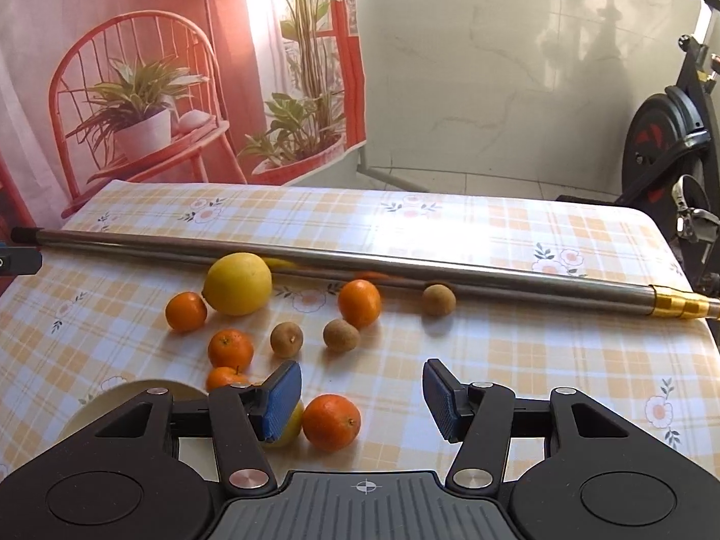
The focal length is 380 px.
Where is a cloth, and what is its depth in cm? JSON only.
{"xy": [80, 327], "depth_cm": 34.5}
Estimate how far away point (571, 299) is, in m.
0.304
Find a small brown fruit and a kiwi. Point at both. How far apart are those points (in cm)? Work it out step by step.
Small brown fruit: at (436, 298), depth ≈ 31.5 cm
Kiwi: at (341, 336), depth ≈ 29.6 cm
Offset across the image ≈ 8.4 cm
Depth offset = 31.5 − 29.6 = 1.9 cm
Straight-line distance = √(offset across the image² + depth offset²) = √(8.4² + 1.9²) = 8.6 cm
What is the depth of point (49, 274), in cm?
42.0
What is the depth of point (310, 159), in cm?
111.3
